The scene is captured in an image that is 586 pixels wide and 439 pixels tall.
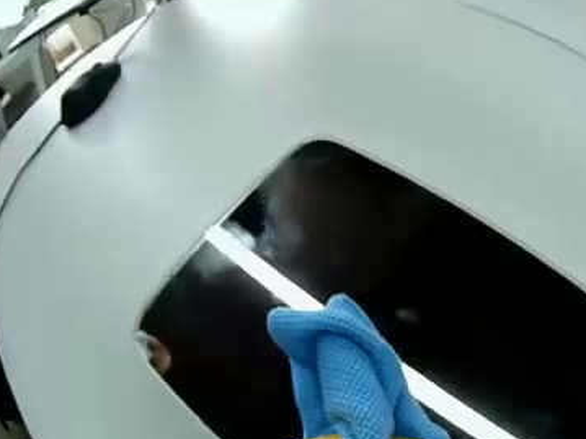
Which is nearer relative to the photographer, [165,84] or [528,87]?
[528,87]

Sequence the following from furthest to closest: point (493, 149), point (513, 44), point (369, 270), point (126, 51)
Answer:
point (126, 51) > point (513, 44) > point (493, 149) > point (369, 270)

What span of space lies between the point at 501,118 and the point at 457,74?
59 millimetres

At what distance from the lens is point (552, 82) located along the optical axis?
22.4cm

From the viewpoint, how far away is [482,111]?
0.209 m

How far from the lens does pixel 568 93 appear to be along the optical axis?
214mm

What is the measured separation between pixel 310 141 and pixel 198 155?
78 mm

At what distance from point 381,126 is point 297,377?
0.160 m

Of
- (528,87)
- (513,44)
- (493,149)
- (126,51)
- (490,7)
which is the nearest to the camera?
(493,149)

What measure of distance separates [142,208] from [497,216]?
214 mm

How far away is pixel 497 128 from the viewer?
0.650ft

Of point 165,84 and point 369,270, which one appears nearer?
point 369,270

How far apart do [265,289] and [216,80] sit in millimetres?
208

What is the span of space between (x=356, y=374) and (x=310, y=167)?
0.123 metres

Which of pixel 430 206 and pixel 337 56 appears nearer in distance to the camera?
pixel 430 206

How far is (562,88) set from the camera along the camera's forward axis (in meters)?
0.218

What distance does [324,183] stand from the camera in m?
0.188

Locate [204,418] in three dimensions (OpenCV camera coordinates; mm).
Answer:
(-43, 85, 131)

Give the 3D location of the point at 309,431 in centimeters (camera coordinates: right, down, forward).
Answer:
(0.4, 8.0, 11.4)

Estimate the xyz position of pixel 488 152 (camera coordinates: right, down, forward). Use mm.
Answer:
(118, -47, 187)

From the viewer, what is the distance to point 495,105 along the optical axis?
0.212 meters

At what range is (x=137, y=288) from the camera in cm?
18.2

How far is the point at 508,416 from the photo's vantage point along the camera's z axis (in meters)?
0.103
